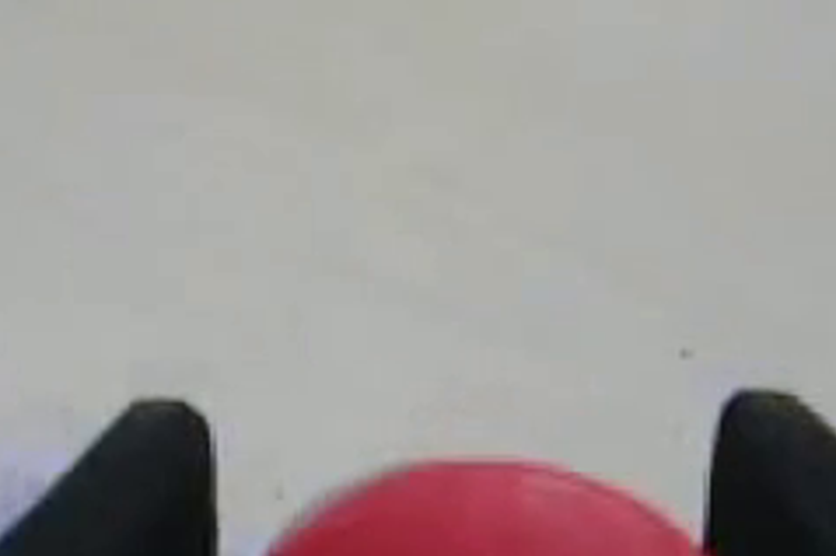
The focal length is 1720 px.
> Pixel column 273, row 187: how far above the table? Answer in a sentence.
It's 0.0 inches up.
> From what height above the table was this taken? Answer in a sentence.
It's 10.6 inches up.
